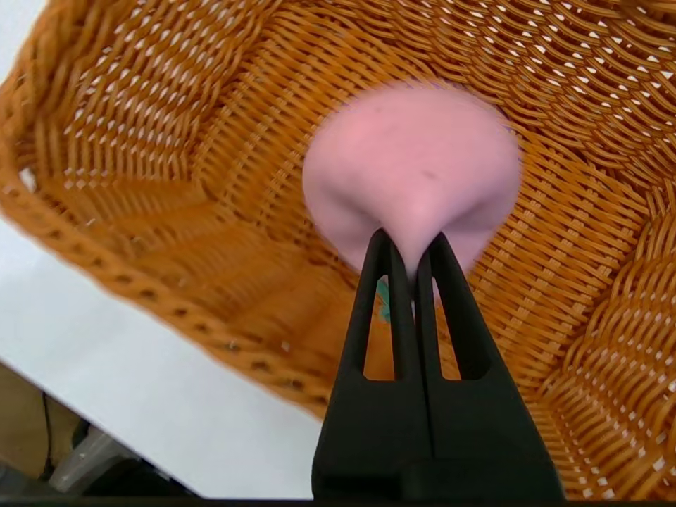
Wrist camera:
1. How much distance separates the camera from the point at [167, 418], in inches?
9.3in.
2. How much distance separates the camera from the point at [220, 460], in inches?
9.1in.
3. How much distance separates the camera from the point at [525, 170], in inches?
9.0in.
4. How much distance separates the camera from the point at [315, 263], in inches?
9.1in.
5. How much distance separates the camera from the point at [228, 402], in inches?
9.2in.
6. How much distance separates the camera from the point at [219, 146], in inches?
9.6in.
